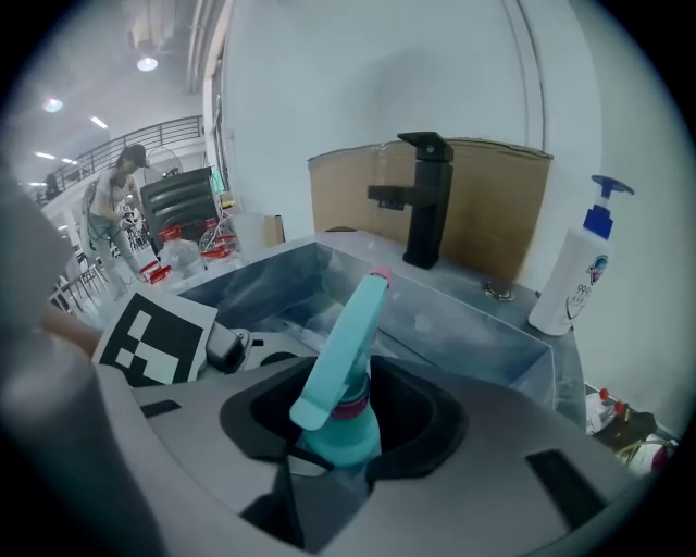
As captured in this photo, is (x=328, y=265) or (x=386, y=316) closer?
(x=386, y=316)

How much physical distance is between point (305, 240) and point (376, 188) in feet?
0.828

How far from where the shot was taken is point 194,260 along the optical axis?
767mm

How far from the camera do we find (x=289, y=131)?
54.0cm

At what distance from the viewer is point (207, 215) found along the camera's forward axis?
89.5 cm

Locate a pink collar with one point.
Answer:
[349,409]

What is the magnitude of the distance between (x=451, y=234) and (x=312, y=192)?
48.5 cm

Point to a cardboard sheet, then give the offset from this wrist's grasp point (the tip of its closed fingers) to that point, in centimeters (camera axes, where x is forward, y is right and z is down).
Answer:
[491,207], offset (9.6, 24.2, -16.4)

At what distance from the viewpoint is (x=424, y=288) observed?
0.653 feet

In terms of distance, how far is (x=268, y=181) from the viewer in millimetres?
849

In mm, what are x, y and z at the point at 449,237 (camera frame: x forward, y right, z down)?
(273, 195, -71)

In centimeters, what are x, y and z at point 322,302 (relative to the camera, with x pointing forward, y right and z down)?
(37.1, -5.4, 6.4)

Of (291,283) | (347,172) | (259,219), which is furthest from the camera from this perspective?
(259,219)

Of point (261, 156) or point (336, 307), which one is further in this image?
point (261, 156)

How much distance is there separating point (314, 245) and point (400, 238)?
19.0 cm

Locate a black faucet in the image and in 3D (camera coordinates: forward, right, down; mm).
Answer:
(423, 196), at (147, 79, -80)

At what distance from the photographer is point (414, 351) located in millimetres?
256

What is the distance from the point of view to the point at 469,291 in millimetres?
186

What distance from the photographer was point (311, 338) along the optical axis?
289 millimetres

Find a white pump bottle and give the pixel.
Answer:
(571, 272)

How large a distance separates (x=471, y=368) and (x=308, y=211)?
70.4cm
